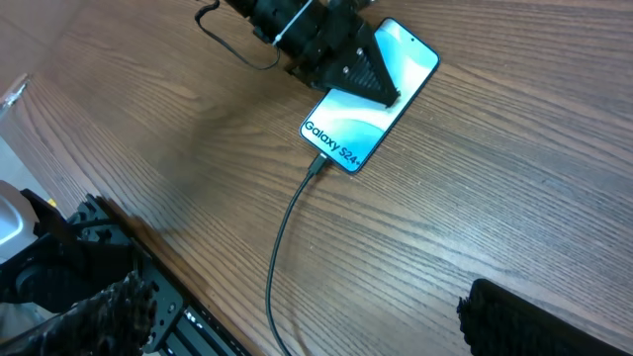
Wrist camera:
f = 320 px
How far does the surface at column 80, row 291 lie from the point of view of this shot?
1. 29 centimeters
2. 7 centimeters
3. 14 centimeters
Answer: 1
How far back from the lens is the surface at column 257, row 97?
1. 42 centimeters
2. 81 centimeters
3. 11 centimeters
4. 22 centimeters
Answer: 1
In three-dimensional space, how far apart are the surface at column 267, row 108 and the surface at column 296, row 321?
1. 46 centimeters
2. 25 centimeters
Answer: 2
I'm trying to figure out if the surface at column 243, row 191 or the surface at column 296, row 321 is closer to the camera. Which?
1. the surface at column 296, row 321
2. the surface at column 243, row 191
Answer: 1
